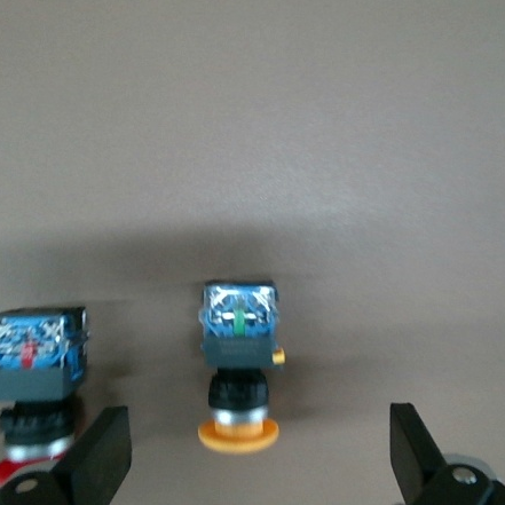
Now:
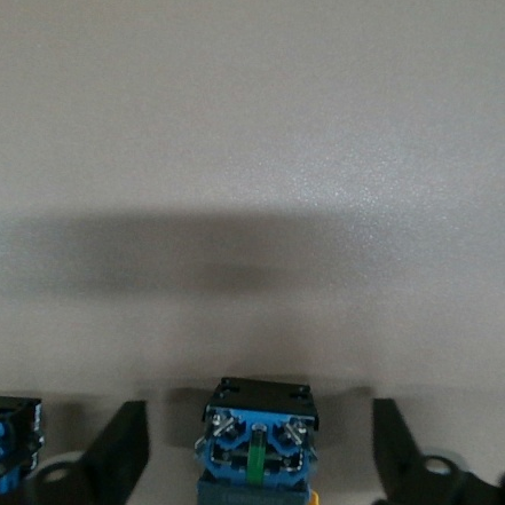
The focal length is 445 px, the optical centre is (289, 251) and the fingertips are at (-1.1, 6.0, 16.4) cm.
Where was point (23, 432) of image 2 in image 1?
[79, 324]
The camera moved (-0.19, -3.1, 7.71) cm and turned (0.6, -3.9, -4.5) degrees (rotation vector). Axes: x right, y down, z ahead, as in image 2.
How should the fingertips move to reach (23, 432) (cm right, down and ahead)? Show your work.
Same point in image 1: (79, 324)
Lens distortion: small
Corrected for the turn = (79, 324) rotated by (-0.6, 3.9, 4.5) degrees = (110, 311)
Parallax in y = 311 - 432 = -121 px
Pixels from centre = 311 - 251 = 60 px
Depth = (focal length * move down - pixels from centre * move ahead) / parallax = (445 * (-3.1) - 60 * 7.71) / (-121) = (-1379.5 - 462.6) / (-121) = -1842.1 / (-121) = 15.2 cm
Right of the camera ~ -9.2 cm
Down from the camera ~ 6.3 cm
Offset = (right, down, depth) - fingertips = (-9.2, 6.3, 15.2) - (-1.1, 6.0, 16.4) = (-8.1, 0.3, -1.2) cm
Is that point where the fingertips would close? no
